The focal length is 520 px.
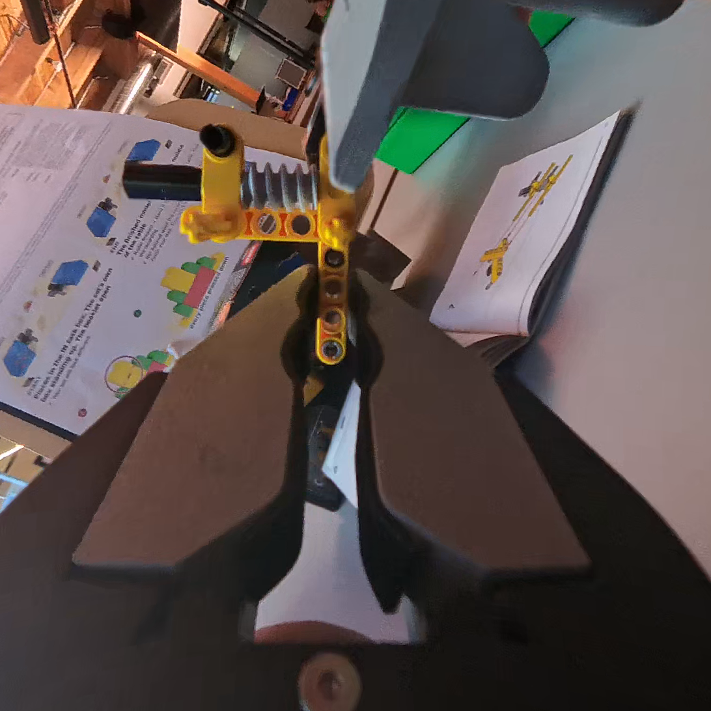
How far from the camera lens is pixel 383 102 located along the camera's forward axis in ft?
0.28

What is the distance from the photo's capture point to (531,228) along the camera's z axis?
0.28 meters

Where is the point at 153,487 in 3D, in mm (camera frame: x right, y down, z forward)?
(-29, 18, 74)

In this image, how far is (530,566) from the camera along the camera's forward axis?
0.07 metres

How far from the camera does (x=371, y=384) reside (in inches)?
4.09

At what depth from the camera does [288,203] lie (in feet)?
0.35

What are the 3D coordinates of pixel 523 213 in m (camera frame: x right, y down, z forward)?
(0.094, -0.081, 0.294)

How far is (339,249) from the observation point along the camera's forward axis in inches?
4.79

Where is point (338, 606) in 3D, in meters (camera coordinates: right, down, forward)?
(-0.010, 0.136, 0.298)

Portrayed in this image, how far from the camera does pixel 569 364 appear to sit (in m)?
0.22

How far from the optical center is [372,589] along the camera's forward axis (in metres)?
0.28

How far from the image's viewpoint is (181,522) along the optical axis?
70 mm
